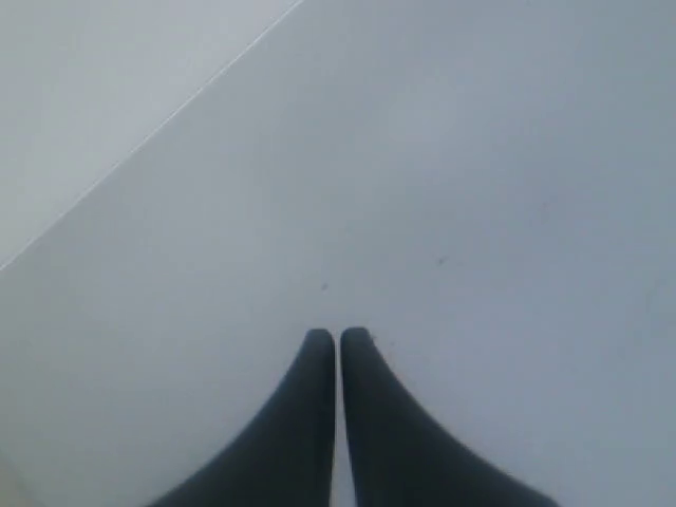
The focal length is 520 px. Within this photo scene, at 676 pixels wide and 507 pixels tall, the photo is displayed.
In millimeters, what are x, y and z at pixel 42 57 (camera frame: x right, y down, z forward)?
(-304, -179, 544)

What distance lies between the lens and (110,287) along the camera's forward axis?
0.618 meters

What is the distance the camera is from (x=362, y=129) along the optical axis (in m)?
0.620

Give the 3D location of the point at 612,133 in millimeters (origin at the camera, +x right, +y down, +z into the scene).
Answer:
(300, -105, 572)

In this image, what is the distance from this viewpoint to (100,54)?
1.902ft

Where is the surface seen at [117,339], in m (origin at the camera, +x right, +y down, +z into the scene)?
(-0.252, 0.126, 0.605)

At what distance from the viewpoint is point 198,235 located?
24.40 inches

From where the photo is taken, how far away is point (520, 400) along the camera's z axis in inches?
21.22

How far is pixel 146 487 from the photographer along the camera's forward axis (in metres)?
0.579

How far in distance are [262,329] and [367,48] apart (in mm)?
363

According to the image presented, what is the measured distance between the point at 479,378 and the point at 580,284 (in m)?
0.143

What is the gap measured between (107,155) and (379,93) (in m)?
0.353

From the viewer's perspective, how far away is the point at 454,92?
61.1 cm

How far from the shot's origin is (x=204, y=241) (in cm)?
61.7

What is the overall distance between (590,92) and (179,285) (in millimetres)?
517

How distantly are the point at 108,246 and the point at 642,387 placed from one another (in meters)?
0.602

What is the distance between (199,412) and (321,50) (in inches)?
17.90

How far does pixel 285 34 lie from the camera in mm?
668
